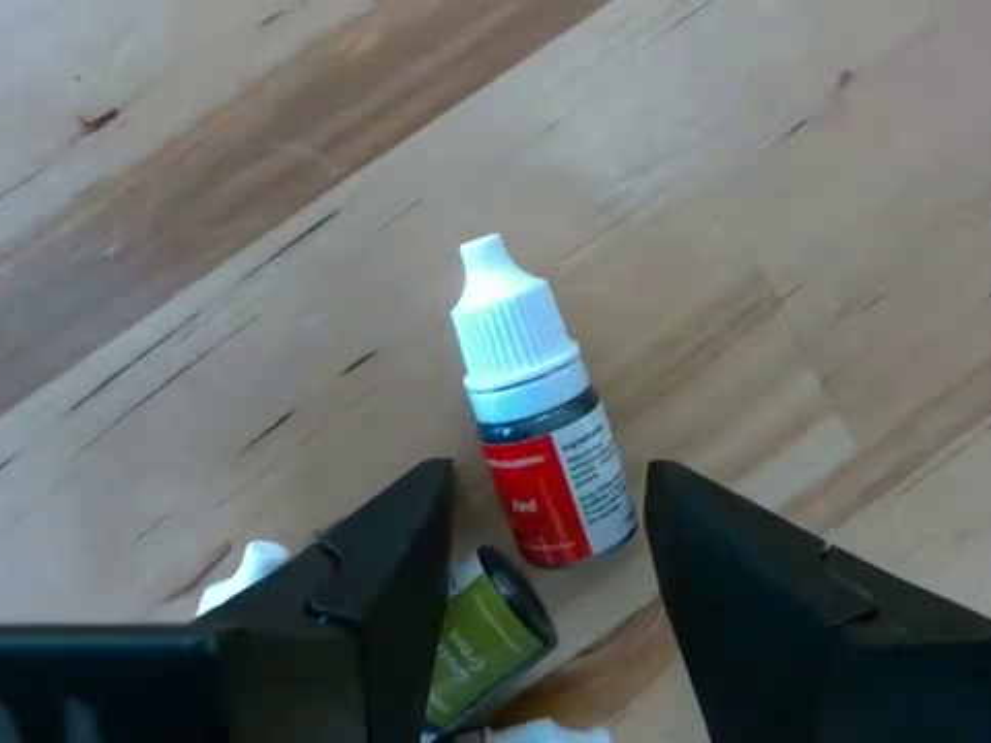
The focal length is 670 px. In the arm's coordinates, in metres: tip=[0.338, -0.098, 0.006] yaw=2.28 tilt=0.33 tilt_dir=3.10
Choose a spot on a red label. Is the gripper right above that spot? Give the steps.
Red label: pixel (537, 500)
Going straight down, the gripper lands at: (560, 495)
Gap right in the picture ≈ -0.008 m
Gap up in the picture ≈ 0.004 m
Picture right, in the arm's axes = (cos(yaw), sin(yaw)) = (cos(2.28), sin(2.28)) = (-0.651, 0.759)
Picture up, in the arm's axes = (-sin(yaw), cos(yaw)) = (-0.759, -0.651)
Move = gap right · picture right + gap up · picture up = -0.008 · (-0.651, 0.759) + 0.004 · (-0.759, -0.651) = (0.002, -0.009) m
Goal = tip + move = (0.338, -0.098) + (0.002, -0.009) = (0.340, -0.107) m
Distance to move = √(0.002² + (-0.009)²) = 0.009 m
Lined up (within 0.02 m)? 0.009 < 0.02, so yes
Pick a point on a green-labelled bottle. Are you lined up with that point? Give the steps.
Green-labelled bottle: pixel (484, 640)
Going straight down, the gripper lands at: (560, 495)
Gap right in the picture ≈ -0.015 m
Gap up in the picture ≈ -0.019 m
Picture right, in the arm's axes = (cos(yaw), sin(yaw)) = (cos(2.28), sin(2.28)) = (-0.651, 0.759)
Picture up, in the arm's axes = (-sin(yaw), cos(yaw)) = (-0.759, -0.651)
Move = gap right · picture right + gap up · picture up = -0.015 · (-0.651, 0.759) + (-0.019) · (-0.759, -0.651) = (0.024, 0.001) m
Goal = tip + move = (0.338, -0.098) + (0.024, 0.001) = (0.362, -0.097) m
Distance to move = √(0.024² + 0.001²) = 0.024 m
Lined up (within 0.02 m)? 0.024 ≥ 0.02, so no
